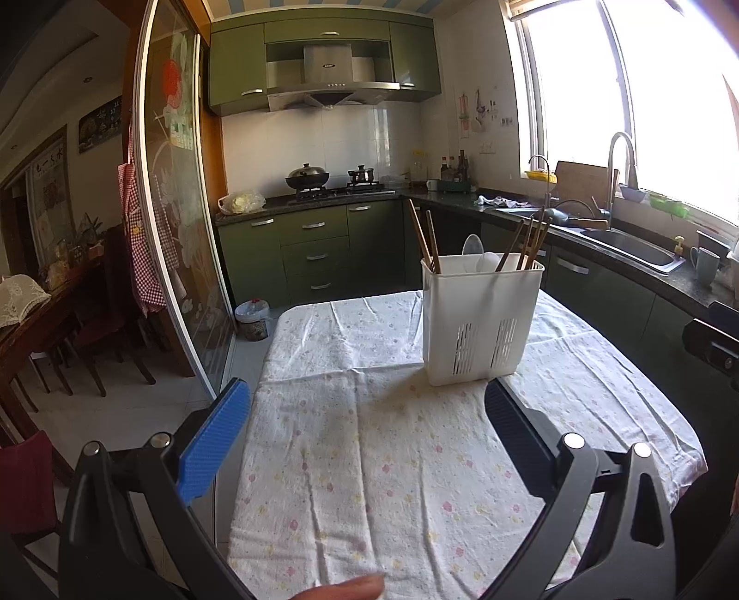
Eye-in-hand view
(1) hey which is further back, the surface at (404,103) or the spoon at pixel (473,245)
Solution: surface at (404,103)
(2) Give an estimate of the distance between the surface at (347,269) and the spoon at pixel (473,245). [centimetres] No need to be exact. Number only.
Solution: 175
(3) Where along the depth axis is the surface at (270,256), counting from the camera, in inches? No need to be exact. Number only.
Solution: 73
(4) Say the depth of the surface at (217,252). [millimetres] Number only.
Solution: 1708
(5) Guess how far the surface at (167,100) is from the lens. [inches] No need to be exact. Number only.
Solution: 32
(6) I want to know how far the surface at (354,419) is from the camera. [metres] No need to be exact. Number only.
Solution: 0.32
